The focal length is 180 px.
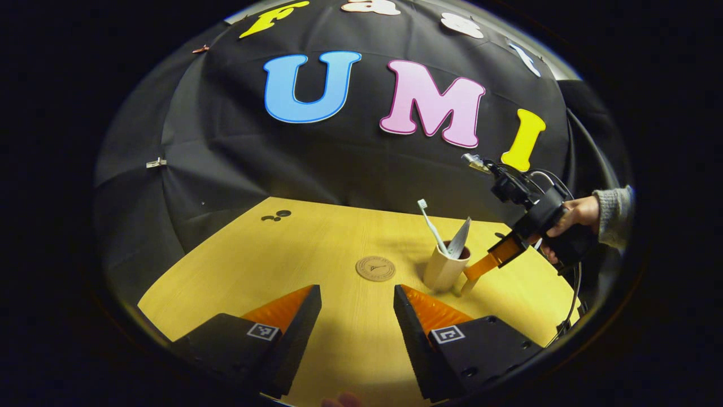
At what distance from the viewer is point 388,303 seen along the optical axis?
28.2cm

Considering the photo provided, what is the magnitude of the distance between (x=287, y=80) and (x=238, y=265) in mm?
625

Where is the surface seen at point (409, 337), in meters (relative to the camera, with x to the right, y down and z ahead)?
(0.031, 0.092, 0.083)

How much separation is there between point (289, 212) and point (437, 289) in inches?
20.76

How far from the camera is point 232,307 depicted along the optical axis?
0.206m

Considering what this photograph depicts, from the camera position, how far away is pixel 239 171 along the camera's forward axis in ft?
1.906

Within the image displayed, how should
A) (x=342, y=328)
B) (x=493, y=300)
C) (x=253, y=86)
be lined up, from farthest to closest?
1. (x=253, y=86)
2. (x=493, y=300)
3. (x=342, y=328)

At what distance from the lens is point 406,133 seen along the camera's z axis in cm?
52.0

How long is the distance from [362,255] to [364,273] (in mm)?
73

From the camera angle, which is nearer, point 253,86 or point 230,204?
point 253,86

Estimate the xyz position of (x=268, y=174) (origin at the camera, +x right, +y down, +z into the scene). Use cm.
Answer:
(-35.3, -14.1, 61.4)

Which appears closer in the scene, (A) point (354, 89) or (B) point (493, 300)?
(B) point (493, 300)

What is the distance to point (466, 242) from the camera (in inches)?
20.77

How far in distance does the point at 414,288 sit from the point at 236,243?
44.3 centimetres

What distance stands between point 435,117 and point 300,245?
0.591 m

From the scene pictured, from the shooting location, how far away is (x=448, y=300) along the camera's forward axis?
0.926ft

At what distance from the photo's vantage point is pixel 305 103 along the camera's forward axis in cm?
46.5

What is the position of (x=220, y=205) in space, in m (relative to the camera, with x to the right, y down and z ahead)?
(-0.576, -0.010, 0.578)

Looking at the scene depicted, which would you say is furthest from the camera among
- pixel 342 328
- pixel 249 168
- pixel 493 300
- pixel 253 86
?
pixel 249 168

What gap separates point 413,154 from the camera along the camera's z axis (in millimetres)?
562

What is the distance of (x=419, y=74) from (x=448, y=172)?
0.401 metres

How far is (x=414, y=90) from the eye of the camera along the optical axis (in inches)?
17.10

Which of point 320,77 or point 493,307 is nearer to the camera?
point 493,307
